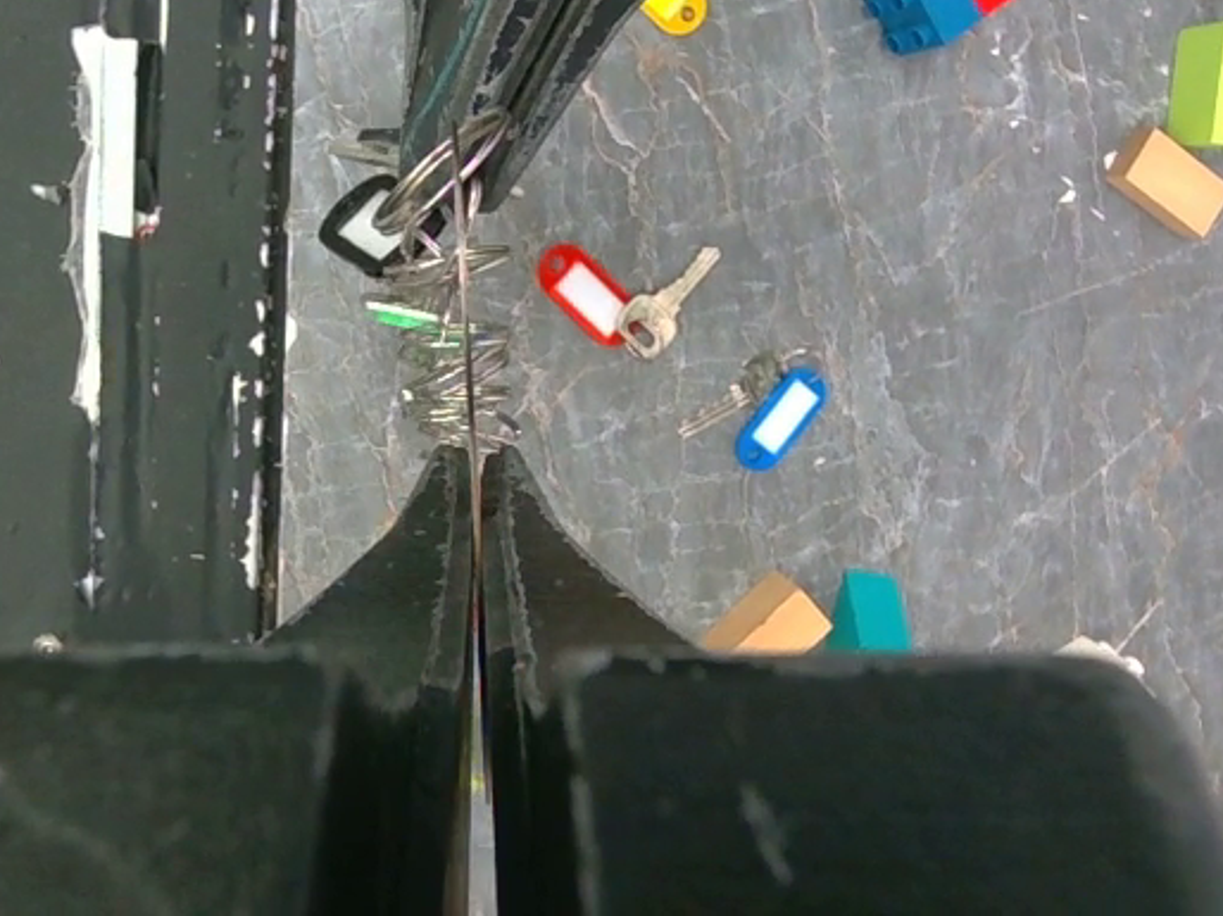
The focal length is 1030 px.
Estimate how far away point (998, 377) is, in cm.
44.8
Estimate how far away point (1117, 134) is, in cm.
44.2
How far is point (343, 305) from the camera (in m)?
0.39
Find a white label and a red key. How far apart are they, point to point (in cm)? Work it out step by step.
White label: pixel (788, 415), depth ≈ 42.3 cm
Red key: pixel (576, 284), depth ≈ 40.2 cm
Offset in the image plane ≈ 10.3 cm
Depth offset = 42.3 - 40.2 = 2.1 cm
Straight-line distance = √(offset in the image plane² + depth offset²) = √(10.3² + 2.1²) = 10.5 cm
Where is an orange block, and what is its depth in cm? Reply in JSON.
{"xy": [1159, 172], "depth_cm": 43.4}
